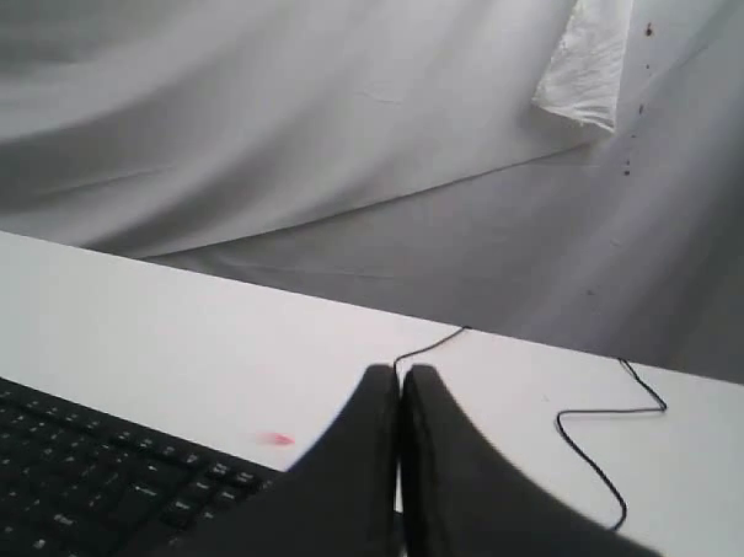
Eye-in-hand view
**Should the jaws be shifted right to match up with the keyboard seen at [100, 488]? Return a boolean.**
False

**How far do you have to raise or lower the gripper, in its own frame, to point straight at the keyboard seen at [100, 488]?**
Down: 18.8 cm

